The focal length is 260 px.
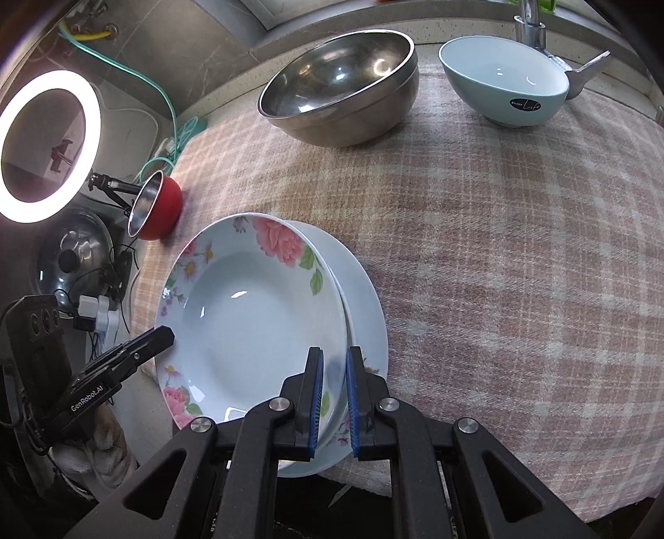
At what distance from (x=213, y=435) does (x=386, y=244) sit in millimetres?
159

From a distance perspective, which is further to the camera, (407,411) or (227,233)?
(227,233)

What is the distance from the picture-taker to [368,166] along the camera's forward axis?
19.9cm

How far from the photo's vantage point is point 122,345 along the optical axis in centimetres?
17.5

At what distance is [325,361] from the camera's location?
13.5 centimetres

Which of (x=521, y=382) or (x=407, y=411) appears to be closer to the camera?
(x=407, y=411)

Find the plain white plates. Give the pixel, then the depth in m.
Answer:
[365,299], 0.144 m

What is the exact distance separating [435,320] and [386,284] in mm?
42

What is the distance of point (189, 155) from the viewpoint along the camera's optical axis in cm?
37.5

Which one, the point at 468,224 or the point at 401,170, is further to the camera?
the point at 401,170

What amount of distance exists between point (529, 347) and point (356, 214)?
0.526ft

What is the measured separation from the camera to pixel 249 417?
0.070m

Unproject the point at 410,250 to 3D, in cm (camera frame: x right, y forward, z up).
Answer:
(5.4, 17.3, 2.6)

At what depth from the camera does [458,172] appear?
166 millimetres

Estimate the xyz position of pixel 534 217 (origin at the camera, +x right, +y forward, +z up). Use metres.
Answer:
(0.143, 0.136, 0.051)

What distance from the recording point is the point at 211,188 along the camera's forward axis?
11.93 inches

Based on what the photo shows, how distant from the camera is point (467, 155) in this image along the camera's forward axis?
0.539 ft
